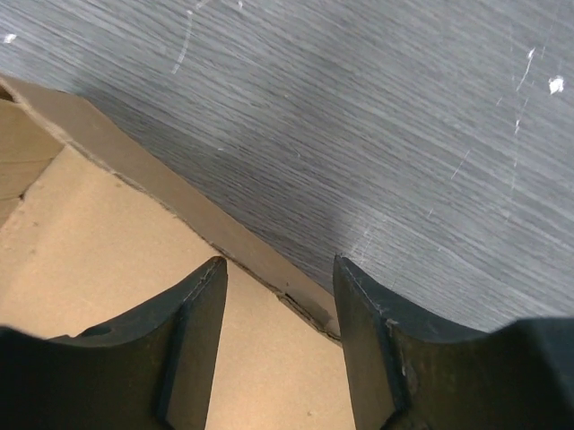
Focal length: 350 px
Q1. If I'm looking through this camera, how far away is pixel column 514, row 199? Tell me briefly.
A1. Around 17.8cm.

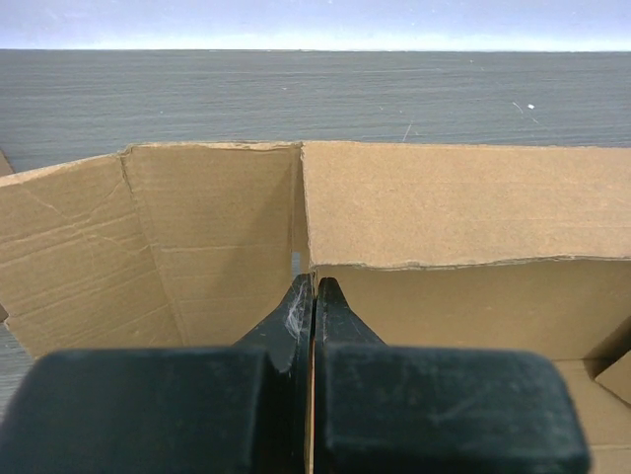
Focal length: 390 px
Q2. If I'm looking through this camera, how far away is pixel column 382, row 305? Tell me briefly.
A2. Around 20.3cm.

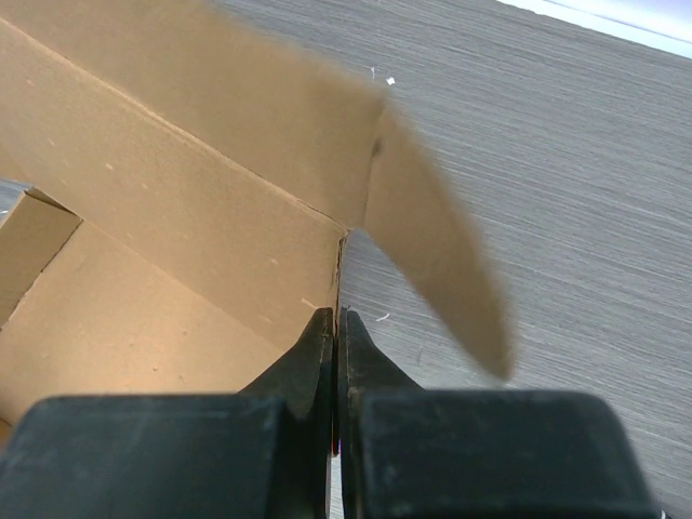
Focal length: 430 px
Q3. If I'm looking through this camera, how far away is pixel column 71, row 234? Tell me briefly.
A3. Around 36.8cm.

